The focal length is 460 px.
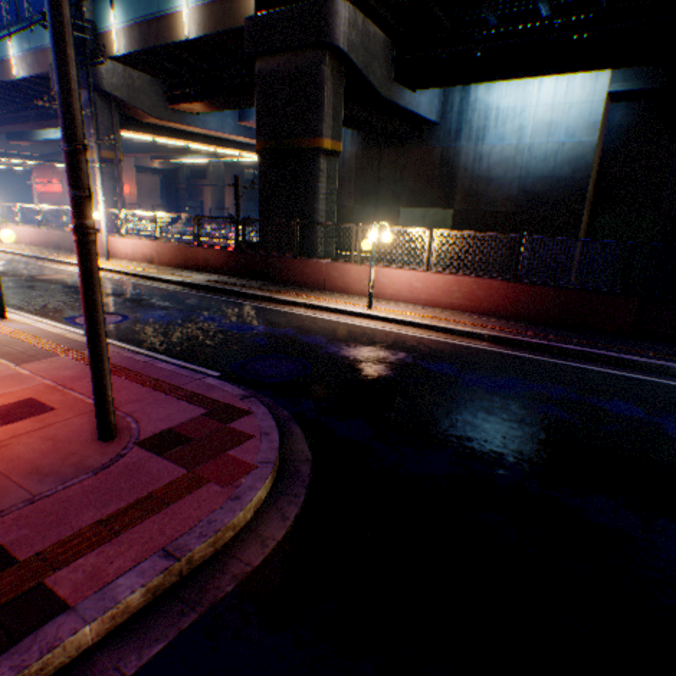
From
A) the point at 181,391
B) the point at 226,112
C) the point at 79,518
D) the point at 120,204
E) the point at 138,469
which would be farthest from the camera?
the point at 226,112

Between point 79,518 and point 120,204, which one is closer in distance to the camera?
point 79,518

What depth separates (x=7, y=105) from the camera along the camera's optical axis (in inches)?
1398

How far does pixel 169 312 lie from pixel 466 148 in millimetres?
17476

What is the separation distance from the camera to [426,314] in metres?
13.1

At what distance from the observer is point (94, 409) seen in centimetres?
612

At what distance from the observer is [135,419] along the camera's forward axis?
5905mm

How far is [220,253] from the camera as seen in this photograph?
18.2 m

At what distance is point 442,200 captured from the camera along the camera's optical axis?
24343 millimetres

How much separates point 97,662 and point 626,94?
25.0 m

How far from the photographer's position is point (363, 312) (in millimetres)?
12941

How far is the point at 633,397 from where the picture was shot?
8.04 m

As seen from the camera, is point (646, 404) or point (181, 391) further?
point (646, 404)

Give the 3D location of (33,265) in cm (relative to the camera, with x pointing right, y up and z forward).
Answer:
(-1364, 323, 2063)

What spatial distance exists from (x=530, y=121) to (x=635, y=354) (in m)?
15.6

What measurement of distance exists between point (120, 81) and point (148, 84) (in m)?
1.70

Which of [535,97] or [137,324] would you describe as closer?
[137,324]

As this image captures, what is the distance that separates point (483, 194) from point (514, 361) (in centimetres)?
1577

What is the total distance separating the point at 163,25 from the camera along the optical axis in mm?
20642

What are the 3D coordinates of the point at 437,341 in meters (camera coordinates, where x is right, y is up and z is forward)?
(2.40, -0.10, 11.08)

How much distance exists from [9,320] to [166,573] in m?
9.56

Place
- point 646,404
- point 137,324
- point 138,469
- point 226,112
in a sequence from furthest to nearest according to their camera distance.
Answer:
point 226,112
point 137,324
point 646,404
point 138,469

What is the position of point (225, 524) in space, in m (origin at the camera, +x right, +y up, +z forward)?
(-1.00, -1.65, 3.98)
